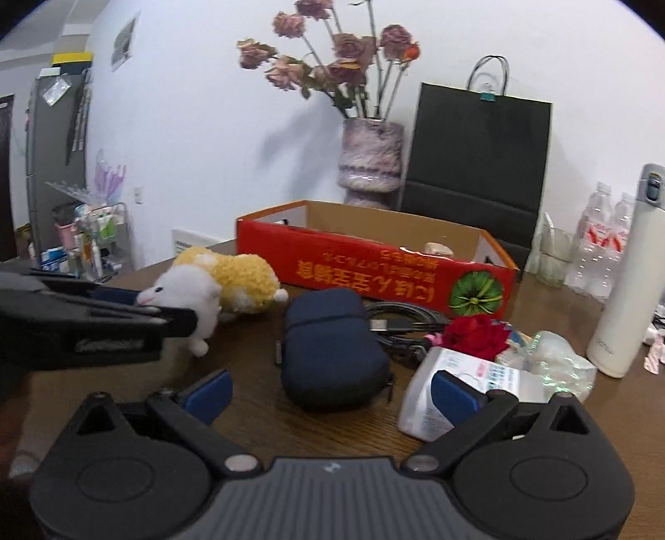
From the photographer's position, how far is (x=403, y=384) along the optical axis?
0.222 m

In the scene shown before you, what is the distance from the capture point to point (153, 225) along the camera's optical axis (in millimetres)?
1274

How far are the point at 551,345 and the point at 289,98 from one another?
82.7 centimetres

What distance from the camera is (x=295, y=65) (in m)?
0.443

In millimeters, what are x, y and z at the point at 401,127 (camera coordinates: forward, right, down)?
(524, 132, -335)

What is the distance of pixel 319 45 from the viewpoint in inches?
23.54

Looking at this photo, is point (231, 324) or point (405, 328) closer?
point (405, 328)

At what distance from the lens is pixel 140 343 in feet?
0.386

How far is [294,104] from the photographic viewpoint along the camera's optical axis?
70.4cm

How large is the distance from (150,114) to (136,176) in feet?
1.117

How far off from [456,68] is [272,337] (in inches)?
24.99

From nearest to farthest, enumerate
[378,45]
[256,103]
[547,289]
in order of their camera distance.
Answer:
[378,45]
[547,289]
[256,103]

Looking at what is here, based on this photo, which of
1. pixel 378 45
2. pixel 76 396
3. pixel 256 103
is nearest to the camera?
pixel 76 396

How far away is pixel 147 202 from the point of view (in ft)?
4.105

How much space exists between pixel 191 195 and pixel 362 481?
1214 millimetres

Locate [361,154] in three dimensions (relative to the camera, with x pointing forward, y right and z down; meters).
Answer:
(0.534, 0.054, -0.272)

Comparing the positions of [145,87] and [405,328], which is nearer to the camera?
[405,328]

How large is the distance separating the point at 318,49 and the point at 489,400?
0.856m

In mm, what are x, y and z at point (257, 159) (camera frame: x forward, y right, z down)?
(826, -221, -412)

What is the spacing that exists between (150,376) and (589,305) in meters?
0.632

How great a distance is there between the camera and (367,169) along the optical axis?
542 mm

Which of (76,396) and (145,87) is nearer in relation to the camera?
(76,396)

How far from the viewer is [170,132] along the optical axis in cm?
101.4
